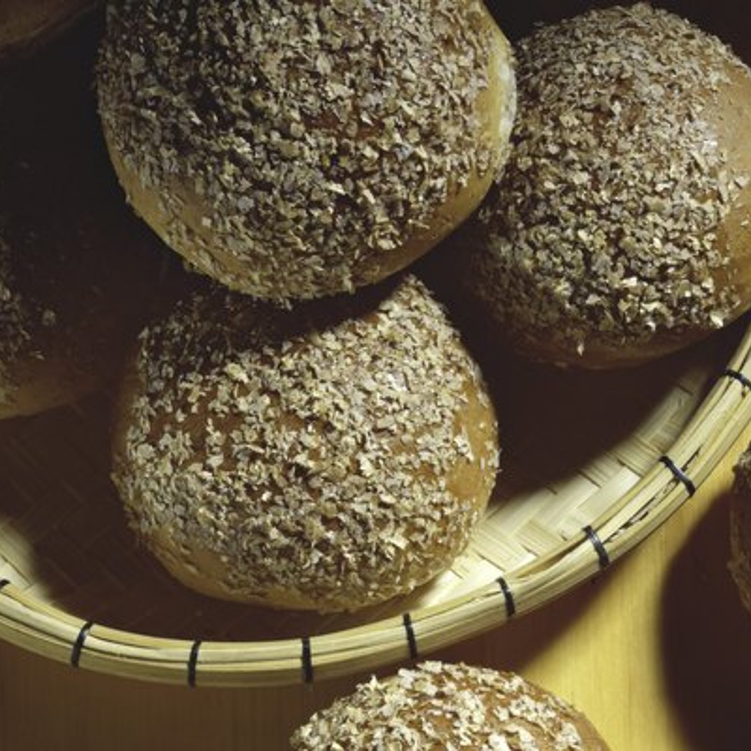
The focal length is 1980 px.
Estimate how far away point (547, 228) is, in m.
0.49
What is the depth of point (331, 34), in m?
0.45
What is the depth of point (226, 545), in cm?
47.3
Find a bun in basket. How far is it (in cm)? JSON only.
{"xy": [305, 445], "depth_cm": 47.0}
